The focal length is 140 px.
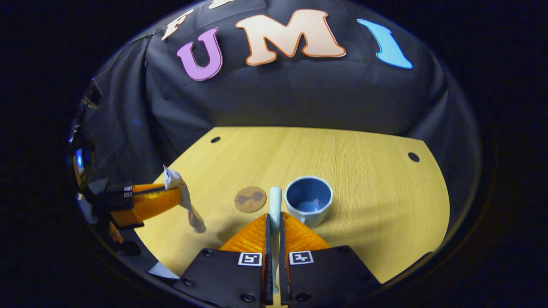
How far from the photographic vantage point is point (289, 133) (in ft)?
1.812

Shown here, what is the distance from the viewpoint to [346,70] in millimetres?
343

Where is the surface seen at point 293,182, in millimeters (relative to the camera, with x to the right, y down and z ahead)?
(32, 48, 225)

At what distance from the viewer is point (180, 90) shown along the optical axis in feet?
1.599

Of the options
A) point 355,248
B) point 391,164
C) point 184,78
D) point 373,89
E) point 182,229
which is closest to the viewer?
point 355,248

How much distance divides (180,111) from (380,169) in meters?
0.908

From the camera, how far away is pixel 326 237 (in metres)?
0.207

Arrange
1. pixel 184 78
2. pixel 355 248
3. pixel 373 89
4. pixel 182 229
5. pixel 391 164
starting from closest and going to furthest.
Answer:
pixel 355 248, pixel 182 229, pixel 391 164, pixel 373 89, pixel 184 78

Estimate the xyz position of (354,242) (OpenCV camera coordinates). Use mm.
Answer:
(152, 183, 180)

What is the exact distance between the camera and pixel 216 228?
26.2 cm

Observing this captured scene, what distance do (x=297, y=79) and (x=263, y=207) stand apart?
500 millimetres

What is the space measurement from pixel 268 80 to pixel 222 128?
1.347 feet

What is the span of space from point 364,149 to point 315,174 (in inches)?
8.32

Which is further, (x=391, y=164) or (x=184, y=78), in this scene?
(x=184, y=78)

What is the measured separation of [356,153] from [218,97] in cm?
64.2

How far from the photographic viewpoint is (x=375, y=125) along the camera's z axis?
17.47 inches

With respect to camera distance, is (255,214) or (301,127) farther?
(301,127)

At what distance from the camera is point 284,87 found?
0.478 meters

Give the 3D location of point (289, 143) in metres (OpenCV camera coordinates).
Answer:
(0.055, -0.057, 0.491)

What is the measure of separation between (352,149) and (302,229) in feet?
1.267

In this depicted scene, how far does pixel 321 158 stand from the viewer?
1.299 ft

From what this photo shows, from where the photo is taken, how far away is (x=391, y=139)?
15.57 inches

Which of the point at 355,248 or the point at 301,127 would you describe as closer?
the point at 355,248
